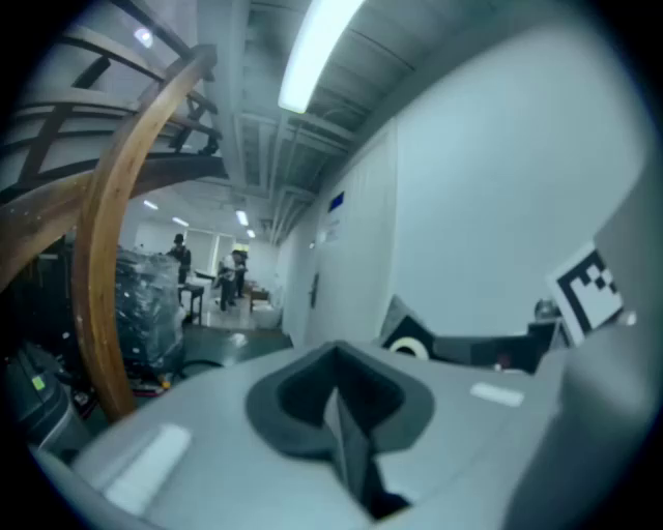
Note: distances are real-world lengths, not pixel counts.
How far is the spot at pixel (334, 204) from the spot at pixel (211, 173)? -> 1.75 meters
How far is the spot at pixel (255, 277) from the spot at pixel (319, 298)? -> 3.85 meters
How far is the spot at pixel (283, 332) from the spot at pixel (270, 196)? -> 2.52 meters
Report the depth value at the spot at pixel (256, 332). -> 2.50 meters
